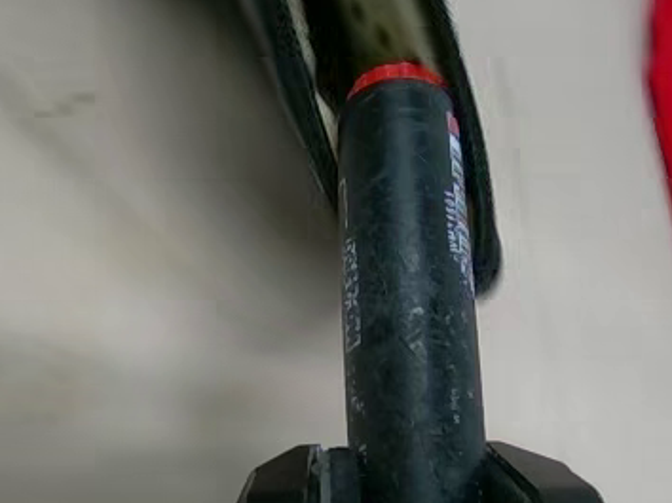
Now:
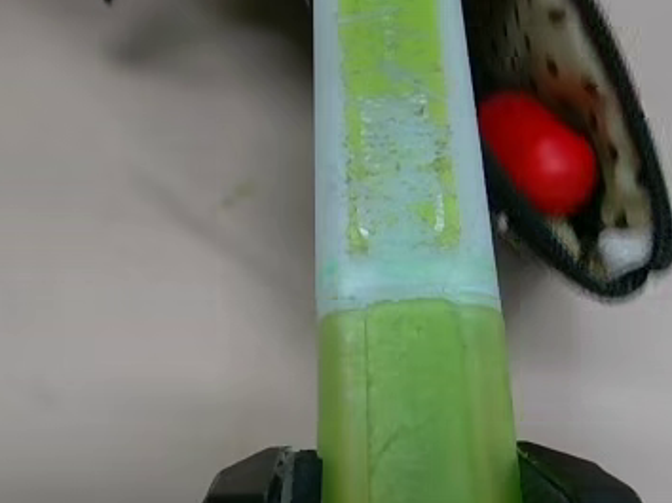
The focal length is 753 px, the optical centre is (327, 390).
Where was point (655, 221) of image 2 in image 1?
moved
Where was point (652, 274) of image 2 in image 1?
moved
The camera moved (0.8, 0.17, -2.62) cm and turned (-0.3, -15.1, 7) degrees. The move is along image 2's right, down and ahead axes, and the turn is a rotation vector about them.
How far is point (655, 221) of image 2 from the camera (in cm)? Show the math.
In image 1: it moved, so can't triangulate
Estimated depth ~ 17.3 cm
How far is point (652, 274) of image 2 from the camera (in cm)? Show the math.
In image 1: it moved, so can't triangulate
Estimated depth ~ 17.4 cm
